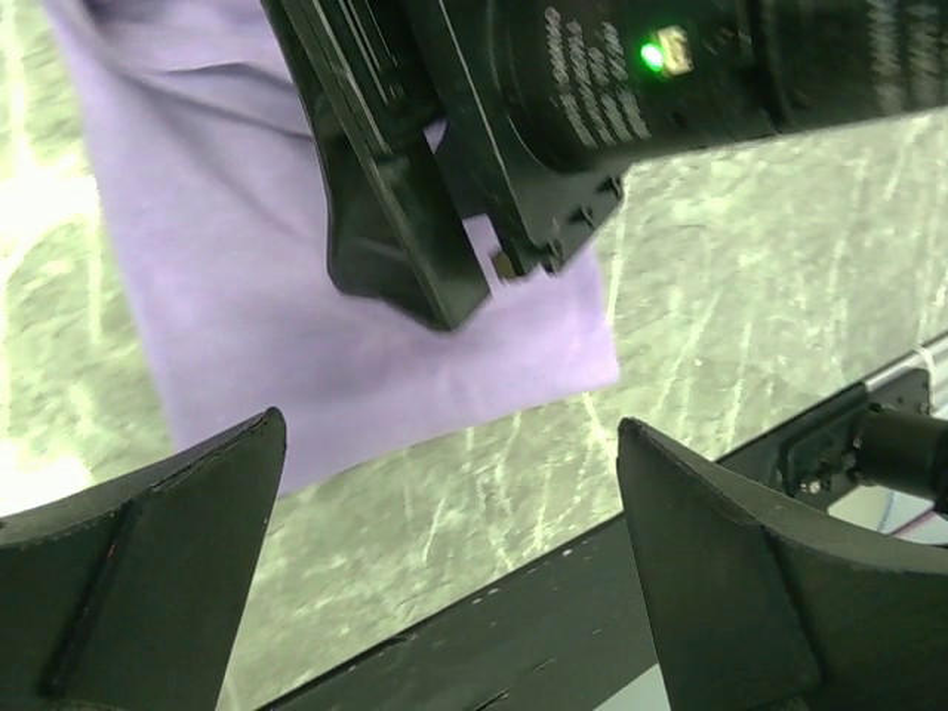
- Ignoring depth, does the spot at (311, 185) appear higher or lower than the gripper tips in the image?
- higher
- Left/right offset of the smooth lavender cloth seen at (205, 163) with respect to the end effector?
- 4.1 inches to the left
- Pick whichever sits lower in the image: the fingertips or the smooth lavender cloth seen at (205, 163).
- the fingertips
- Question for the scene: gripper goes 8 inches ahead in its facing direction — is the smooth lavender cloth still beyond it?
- no
